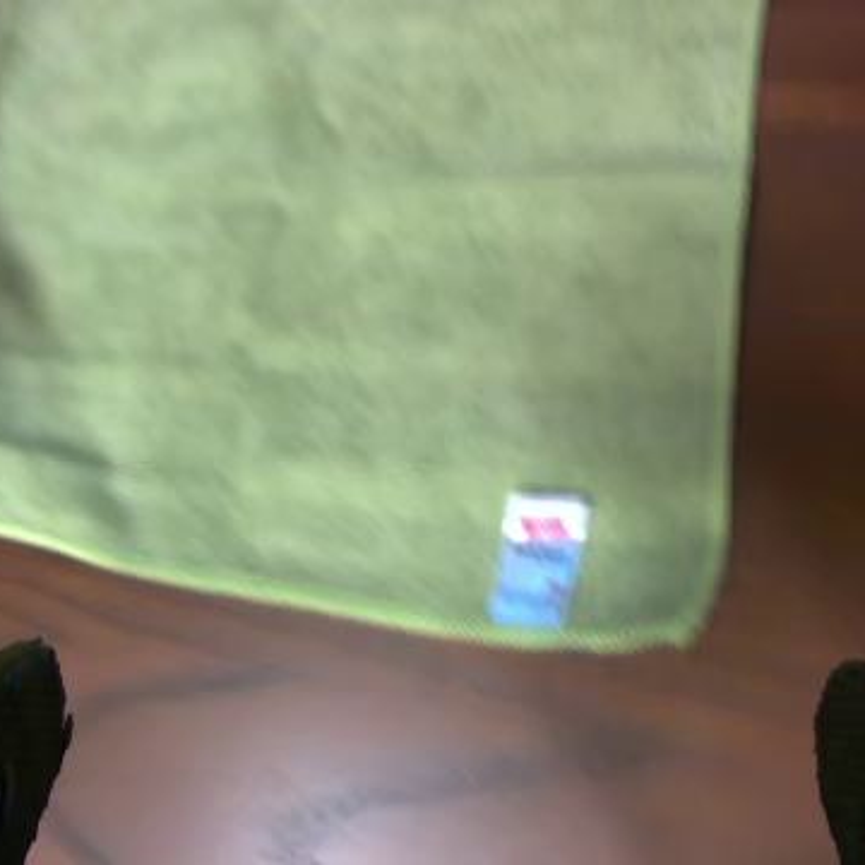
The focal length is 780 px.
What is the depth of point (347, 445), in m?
0.241
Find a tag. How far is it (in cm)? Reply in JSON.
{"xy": [537, 561], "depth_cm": 21.7}
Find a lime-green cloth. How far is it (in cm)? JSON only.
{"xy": [308, 287], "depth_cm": 25.8}
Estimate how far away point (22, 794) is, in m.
0.086
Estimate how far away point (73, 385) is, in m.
0.274
